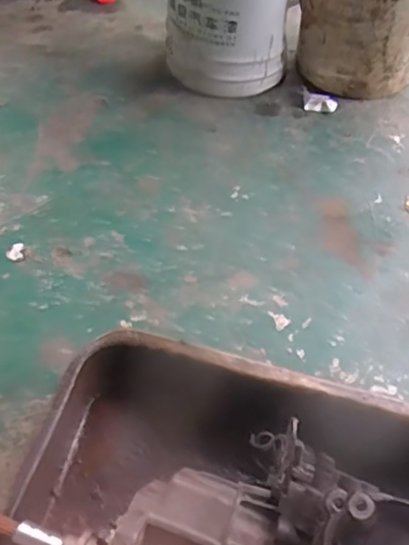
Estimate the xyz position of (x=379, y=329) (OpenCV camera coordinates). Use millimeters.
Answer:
(245, 80, 797)

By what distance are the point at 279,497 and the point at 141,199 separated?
580 millimetres

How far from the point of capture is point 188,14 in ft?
3.31

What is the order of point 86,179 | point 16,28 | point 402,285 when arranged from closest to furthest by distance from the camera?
point 402,285 < point 86,179 < point 16,28

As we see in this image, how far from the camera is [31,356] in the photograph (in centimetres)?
75.1

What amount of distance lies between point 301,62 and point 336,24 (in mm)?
129

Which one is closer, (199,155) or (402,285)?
(402,285)

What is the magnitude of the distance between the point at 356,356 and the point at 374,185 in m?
0.34

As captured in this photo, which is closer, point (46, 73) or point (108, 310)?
point (108, 310)

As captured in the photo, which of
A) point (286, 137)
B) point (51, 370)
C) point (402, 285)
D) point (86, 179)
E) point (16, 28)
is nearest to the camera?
point (51, 370)

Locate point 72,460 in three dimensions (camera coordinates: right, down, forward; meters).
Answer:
(-0.156, 0.223, 0.667)

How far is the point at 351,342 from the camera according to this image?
0.79m

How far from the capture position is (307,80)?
3.670ft

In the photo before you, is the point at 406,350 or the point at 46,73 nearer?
the point at 406,350

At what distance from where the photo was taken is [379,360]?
76.8 cm

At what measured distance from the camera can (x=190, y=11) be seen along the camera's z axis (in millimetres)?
1001

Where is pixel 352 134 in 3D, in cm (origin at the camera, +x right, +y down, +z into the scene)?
(27.4, -25.6, 104.5)

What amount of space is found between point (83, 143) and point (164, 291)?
34.3cm

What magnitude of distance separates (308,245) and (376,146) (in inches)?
11.02

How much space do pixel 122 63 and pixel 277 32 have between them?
319 millimetres

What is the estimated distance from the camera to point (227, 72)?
1.06 metres

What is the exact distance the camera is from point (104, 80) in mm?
1107

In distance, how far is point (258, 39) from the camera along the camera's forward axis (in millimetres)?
1007
